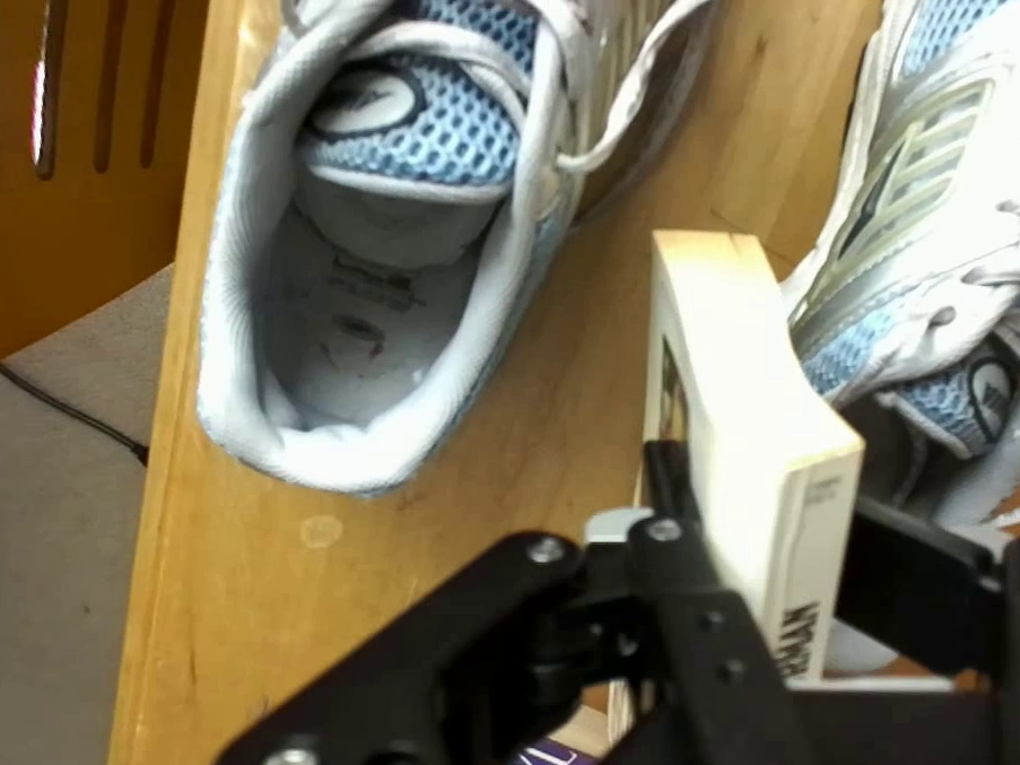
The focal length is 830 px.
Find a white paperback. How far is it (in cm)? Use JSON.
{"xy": [737, 385], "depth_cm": 13.2}
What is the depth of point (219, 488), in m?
0.314
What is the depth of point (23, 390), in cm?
109.2
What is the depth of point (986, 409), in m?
0.197
